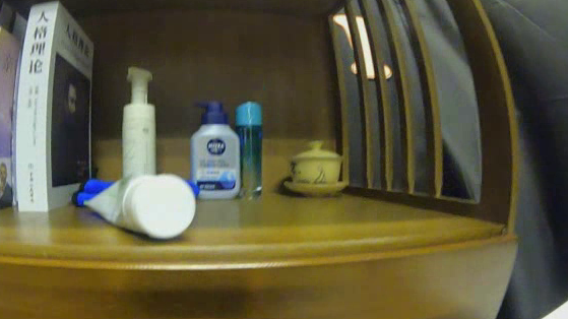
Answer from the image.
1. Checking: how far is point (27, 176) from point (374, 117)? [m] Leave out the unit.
0.45
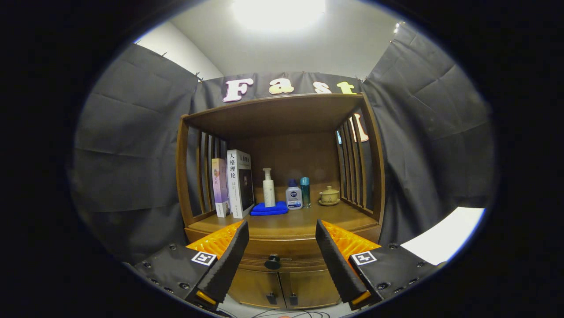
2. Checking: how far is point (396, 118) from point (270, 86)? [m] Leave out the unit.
1.36
